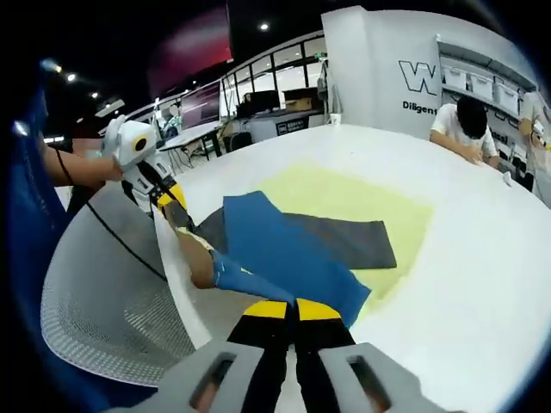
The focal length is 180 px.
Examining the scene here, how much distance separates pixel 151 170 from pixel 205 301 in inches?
9.18

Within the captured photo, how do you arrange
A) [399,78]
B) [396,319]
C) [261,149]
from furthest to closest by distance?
[399,78] > [261,149] > [396,319]

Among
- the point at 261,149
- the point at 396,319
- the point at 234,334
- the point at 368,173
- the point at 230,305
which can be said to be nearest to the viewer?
the point at 234,334

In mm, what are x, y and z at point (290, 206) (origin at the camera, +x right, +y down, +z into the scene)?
(11, -15, 339)

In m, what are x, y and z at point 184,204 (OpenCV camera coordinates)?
(-0.162, -0.016, 0.263)

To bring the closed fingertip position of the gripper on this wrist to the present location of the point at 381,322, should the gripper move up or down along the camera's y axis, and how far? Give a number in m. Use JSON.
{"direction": "down", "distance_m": 0.058}

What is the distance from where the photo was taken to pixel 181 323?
0.555ft

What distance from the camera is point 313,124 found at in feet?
8.002

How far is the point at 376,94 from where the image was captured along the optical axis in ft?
6.152

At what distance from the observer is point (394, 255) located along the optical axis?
211mm

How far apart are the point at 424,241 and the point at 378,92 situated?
2.607 meters

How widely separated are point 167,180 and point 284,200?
0.735 ft

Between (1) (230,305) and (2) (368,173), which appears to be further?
(2) (368,173)

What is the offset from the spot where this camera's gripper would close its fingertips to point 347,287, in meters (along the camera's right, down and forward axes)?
(0.057, 0.025, 0.051)

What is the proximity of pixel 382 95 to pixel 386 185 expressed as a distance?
2.431m

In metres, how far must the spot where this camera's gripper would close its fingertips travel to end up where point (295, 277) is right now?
0.076

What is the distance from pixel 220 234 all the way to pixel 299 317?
227 millimetres

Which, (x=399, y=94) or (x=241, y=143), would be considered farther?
(x=241, y=143)

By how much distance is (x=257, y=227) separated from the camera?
274 mm

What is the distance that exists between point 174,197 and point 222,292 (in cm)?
16.9

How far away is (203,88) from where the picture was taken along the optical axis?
70.3 cm

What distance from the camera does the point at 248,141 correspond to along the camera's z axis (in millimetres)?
2587

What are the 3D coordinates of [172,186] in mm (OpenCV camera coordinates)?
(-187, -47, 259)

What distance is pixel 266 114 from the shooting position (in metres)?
2.540

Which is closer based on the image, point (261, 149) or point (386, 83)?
point (261, 149)

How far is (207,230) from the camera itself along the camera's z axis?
0.300 metres

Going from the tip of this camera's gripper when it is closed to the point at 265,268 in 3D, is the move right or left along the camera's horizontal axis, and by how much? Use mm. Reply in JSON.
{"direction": "left", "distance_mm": 35}
